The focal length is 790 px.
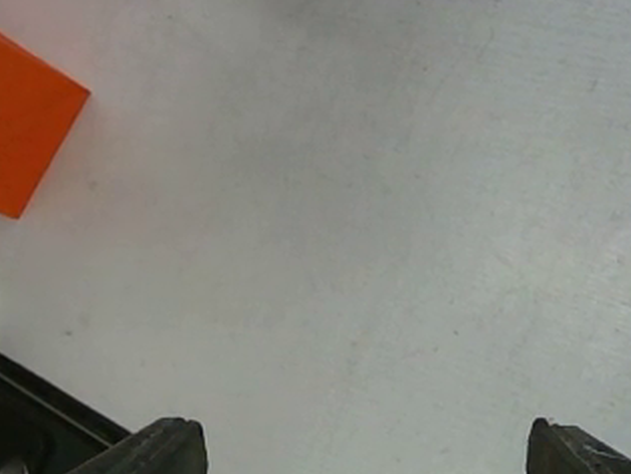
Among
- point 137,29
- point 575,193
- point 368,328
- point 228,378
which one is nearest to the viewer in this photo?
point 575,193

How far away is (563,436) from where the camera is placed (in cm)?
12.0

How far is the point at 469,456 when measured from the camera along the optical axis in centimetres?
38.6

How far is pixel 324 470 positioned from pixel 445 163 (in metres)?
0.181

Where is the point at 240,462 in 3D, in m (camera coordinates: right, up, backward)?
(-0.043, -0.131, -0.455)

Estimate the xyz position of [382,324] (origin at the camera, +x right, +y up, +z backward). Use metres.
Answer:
(0.037, -0.048, -0.431)

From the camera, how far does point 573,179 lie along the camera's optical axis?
0.396 metres

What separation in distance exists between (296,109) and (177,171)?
9.5 centimetres

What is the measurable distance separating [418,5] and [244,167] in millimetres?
146

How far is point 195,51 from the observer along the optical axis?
1.832ft

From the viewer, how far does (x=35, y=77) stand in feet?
1.845

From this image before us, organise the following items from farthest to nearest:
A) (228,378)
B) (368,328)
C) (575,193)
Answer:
(228,378) > (368,328) > (575,193)

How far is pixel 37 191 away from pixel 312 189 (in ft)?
0.797

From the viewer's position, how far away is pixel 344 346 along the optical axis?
1.440 feet

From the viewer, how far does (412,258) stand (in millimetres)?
432

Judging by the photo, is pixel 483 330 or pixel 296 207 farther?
pixel 296 207

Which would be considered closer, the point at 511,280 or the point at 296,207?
the point at 511,280

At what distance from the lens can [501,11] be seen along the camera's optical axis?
44.4 cm

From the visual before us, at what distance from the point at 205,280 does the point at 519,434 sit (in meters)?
0.222

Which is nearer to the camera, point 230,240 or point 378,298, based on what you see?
point 378,298

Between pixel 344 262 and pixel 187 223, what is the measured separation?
4.83 inches

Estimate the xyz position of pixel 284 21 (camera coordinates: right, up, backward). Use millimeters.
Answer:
(-19, 139, -524)

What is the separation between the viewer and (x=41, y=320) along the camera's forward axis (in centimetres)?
57.1
